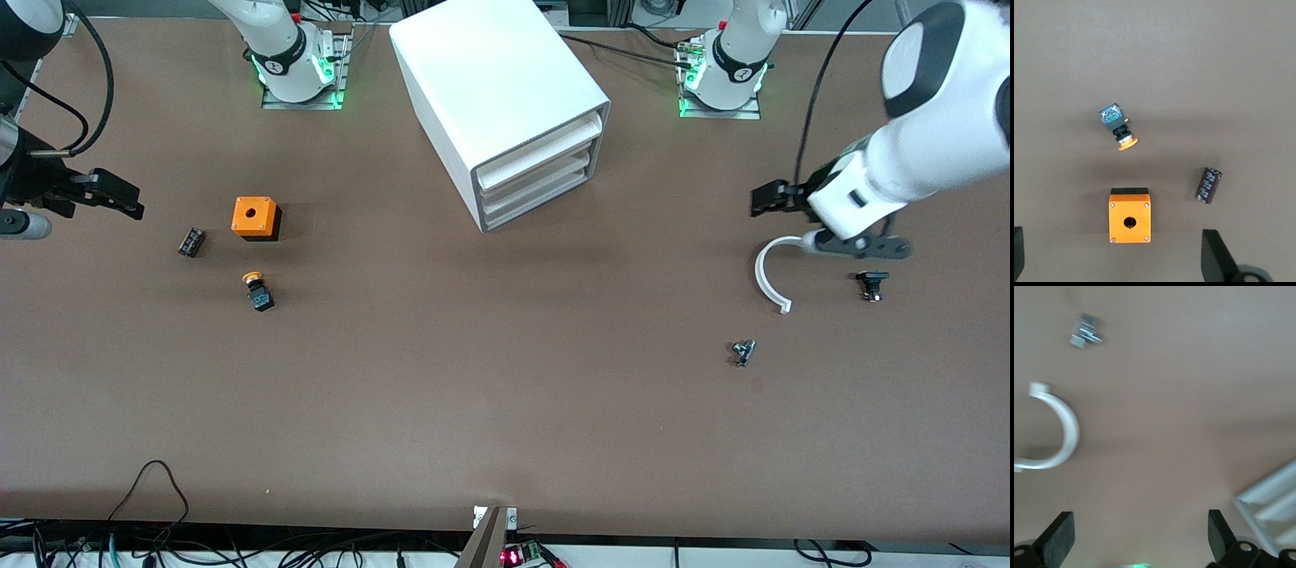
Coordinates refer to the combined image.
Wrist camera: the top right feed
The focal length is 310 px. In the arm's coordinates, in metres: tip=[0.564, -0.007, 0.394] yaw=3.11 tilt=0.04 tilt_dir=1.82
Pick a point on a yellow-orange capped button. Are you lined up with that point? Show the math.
Yellow-orange capped button: at (1119, 127)
Where the gripper would land: (1124, 128)
Gap right in the image ~ -0.010 m
Gap up in the image ~ 0.002 m
Image right, in the arm's axes = (cos(yaw), sin(yaw)) = (cos(3.11), sin(3.11)) = (-1.000, 0.032)
Image up, in the arm's axes = (-sin(yaw), cos(yaw)) = (-0.032, -1.000)
Move = gap right * image right + gap up * image up = -0.010 * (-1.000, 0.032) + 0.002 * (-0.032, -1.000) = (0.010, -0.002) m
New position = tip + move = (0.564, -0.007) + (0.010, -0.002) = (0.574, -0.009) m
Distance to move = sqrt(0.010**2 + (-0.002)**2) = 0.010 m
Lined up (within 0.02 m)? 0.010 < 0.02, so yes
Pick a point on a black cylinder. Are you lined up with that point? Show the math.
Black cylinder: at (1209, 184)
Where the gripper would land: (1124, 128)
Gap right in the image ~ 0.151 m
Gap up in the image ~ -0.107 m
Image right, in the arm's axes = (cos(yaw), sin(yaw)) = (cos(3.11), sin(3.11)) = (-1.000, 0.032)
Image up, in the arm's axes = (-sin(yaw), cos(yaw)) = (-0.032, -1.000)
Move = gap right * image right + gap up * image up = 0.151 * (-1.000, 0.032) + (-0.107) * (-0.032, -1.000) = (-0.148, 0.112) m
New position = tip + move = (0.564, -0.007) + (-0.148, 0.112) = (0.416, 0.105) m
Distance to move = sqrt((-0.148)**2 + 0.112**2) = 0.186 m
Lined up (within 0.02 m)? 0.186 >= 0.02, so no
